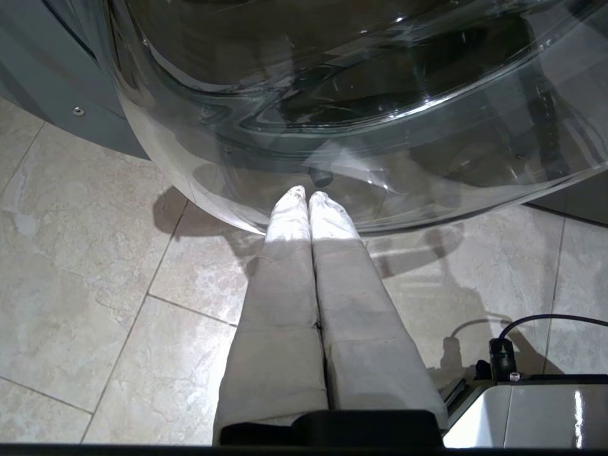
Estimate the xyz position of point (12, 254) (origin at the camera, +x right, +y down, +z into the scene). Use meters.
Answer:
(-0.515, 0.046, 0.679)

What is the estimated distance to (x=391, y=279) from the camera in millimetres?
742

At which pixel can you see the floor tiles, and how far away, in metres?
[22, 265], 0.676 metres

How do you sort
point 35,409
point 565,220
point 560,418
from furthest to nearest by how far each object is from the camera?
point 565,220 > point 35,409 > point 560,418

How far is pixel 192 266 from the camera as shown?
710mm

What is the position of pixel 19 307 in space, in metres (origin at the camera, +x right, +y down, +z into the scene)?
(-0.486, 0.136, 0.657)

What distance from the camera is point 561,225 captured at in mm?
807

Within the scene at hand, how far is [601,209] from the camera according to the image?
813 mm

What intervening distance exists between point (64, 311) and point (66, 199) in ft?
0.673

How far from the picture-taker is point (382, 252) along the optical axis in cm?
75.8

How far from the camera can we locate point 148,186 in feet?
2.436

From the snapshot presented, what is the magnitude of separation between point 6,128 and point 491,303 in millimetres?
951

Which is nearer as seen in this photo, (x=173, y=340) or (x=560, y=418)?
(x=560, y=418)

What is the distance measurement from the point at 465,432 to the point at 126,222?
60.5 centimetres

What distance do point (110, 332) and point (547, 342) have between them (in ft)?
2.432

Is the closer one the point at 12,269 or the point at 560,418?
the point at 560,418

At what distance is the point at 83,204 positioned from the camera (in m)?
0.718

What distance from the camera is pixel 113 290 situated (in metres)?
0.683
